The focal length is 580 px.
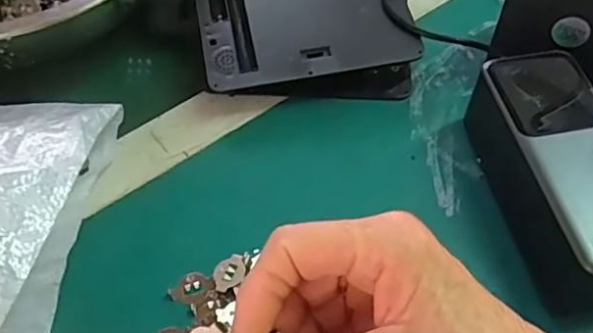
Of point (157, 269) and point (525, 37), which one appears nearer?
point (157, 269)

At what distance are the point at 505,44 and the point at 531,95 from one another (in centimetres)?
6.4

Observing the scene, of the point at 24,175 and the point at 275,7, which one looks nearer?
the point at 24,175

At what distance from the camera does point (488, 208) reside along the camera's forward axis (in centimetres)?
31.9

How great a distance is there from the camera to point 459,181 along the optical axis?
32.9 centimetres

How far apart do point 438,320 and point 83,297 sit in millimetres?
182

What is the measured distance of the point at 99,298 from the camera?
0.291 meters

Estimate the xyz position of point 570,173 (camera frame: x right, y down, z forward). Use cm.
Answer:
(13.0, 0.3, 27.4)

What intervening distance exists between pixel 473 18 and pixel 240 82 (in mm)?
178

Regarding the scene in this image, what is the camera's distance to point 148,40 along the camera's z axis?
15.69 inches

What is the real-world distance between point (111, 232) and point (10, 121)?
0.256 ft

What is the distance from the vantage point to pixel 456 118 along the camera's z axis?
353mm

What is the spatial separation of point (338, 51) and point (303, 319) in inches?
7.33

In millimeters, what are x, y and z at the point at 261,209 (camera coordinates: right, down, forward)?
(-20, 24, 326)

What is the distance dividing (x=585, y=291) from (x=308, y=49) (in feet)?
0.670

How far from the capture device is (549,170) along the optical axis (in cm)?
27.5

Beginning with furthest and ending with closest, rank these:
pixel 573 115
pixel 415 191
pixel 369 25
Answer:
pixel 369 25
pixel 415 191
pixel 573 115

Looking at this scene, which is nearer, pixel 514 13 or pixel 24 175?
pixel 24 175

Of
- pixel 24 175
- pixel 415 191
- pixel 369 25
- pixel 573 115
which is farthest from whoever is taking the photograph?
pixel 369 25

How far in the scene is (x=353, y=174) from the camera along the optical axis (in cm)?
33.5

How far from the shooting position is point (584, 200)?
0.265 meters

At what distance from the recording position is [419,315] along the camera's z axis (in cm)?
19.1

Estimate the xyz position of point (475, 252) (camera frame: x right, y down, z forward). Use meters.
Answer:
(0.095, 0.045, 0.305)
